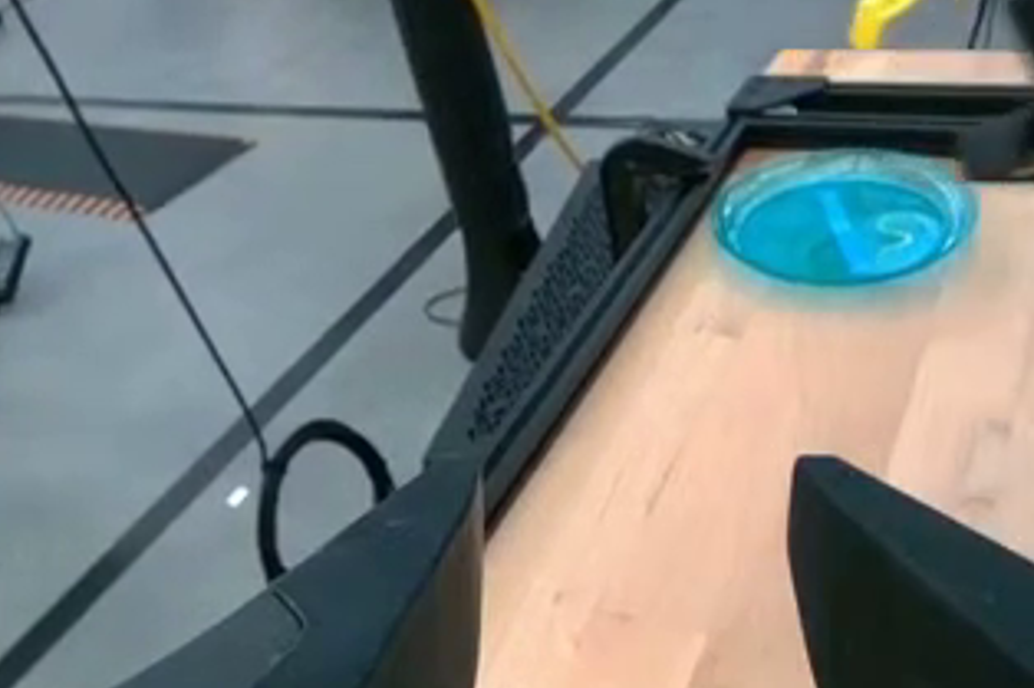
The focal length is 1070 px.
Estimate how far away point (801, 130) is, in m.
0.745
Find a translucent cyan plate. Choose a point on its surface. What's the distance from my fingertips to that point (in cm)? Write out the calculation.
Where the fingertips would meet: pixel (641, 522), depth ≈ 11.0 cm
Translucent cyan plate: pixel (838, 222), depth ≈ 65.3 cm
Forward = object depth − fingertip depth = 65.3 − 11.0 = 54.3 cm
Right of the fingertips ≈ 17.1 cm
Down from the fingertips ≈ -8.9 cm
Distance = √(forward² + right² + down²) = √(54.3² + 17.1² + (-8.9)²) = 57.6 cm
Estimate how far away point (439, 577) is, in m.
0.083
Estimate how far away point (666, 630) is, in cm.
43.1
